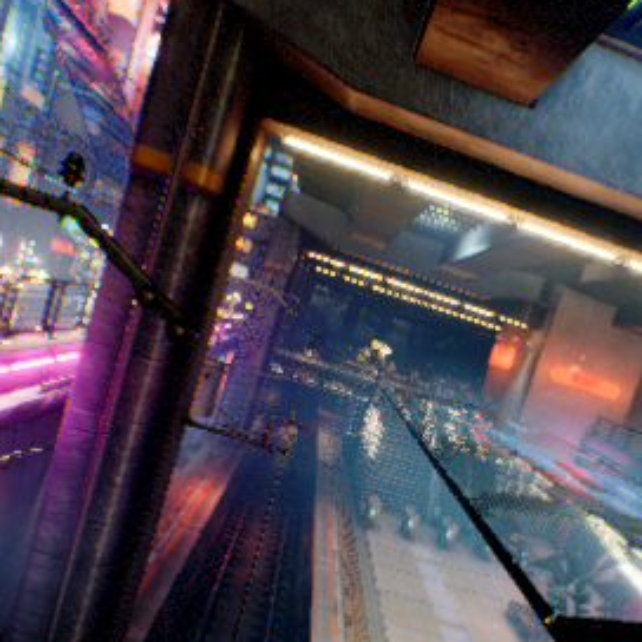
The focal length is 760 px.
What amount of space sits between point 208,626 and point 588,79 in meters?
19.0

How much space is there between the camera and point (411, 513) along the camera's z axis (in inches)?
1410

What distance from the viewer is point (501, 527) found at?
3990 cm

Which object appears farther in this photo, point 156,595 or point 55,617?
point 156,595

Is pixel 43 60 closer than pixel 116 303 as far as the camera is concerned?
No

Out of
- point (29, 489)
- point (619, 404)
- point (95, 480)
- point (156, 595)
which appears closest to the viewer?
point (95, 480)

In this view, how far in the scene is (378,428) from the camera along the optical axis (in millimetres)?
40021

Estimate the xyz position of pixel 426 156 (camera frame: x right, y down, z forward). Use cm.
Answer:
(206, -299, 1478)

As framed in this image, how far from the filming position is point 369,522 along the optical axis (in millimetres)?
35856

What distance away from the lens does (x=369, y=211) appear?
3231 cm

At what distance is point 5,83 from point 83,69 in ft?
73.8

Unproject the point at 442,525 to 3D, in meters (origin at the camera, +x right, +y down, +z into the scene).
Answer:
(6.23, 10.49, 36.94)

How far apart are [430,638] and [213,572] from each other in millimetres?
8900

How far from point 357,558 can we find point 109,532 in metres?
18.5

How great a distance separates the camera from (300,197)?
4532cm

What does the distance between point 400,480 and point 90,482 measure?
31036 mm

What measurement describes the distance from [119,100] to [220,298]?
49.9m

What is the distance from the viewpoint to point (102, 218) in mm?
50537

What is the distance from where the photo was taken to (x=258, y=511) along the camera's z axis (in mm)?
38153

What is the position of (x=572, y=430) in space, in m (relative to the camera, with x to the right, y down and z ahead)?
(15.68, 6.90, 44.95)

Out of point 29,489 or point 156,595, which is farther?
point 156,595

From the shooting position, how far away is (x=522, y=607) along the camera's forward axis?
2804 centimetres

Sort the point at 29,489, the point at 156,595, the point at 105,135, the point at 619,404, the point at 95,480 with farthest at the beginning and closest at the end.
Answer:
1. the point at 105,135
2. the point at 619,404
3. the point at 156,595
4. the point at 29,489
5. the point at 95,480
